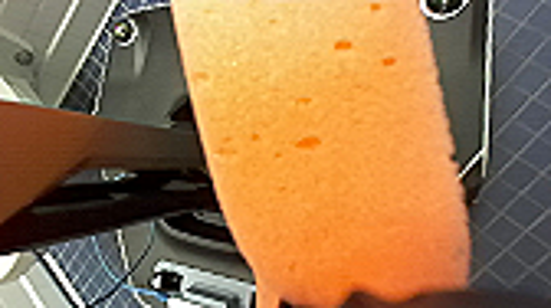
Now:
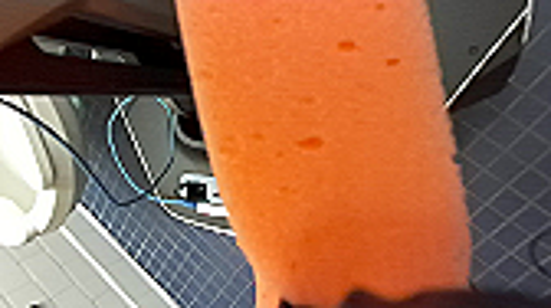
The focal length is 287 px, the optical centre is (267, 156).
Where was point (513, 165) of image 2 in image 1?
[487, 267]
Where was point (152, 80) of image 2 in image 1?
[137, 213]
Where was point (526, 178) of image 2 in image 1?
[500, 281]
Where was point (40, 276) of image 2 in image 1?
out of view
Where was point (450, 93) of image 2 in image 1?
hidden
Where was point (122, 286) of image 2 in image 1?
out of view
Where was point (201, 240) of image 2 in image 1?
out of view
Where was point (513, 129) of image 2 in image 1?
[484, 231]
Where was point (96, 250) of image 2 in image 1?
out of view
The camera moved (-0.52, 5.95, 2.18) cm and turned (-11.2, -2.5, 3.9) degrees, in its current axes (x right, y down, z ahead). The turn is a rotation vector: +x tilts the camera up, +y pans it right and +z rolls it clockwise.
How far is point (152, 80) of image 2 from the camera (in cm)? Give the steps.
Same point in image 1: (137, 213)
Lens distortion: small
Without the rotation = (137, 213) rotated by (11.2, 2.5, -3.9) degrees = (157, 164)
Disparity in y = 164 − 80 = 84 px
Pixels from centre = 164 − 156 = 8 px
Depth = (focal length × move down − pixels from centre × move ahead) ÷ disparity = (287 × 5.95 − 8 × 2.18) ÷ 84 = (1707.65 − 17.44) ÷ 84 = 1690.21 ÷ 84 = 20.1 cm
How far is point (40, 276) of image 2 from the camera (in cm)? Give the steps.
Same point in image 1: out of view, so can't triangulate
Depth by eye ≈ 91.0 cm
